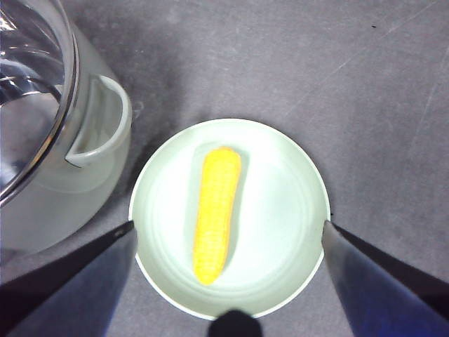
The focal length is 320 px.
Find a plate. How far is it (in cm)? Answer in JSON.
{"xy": [280, 210], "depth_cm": 33.7}
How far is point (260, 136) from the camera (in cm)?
34.5
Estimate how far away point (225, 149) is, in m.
0.326
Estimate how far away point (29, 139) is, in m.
0.348
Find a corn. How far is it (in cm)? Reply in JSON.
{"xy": [216, 210], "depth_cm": 30.4}
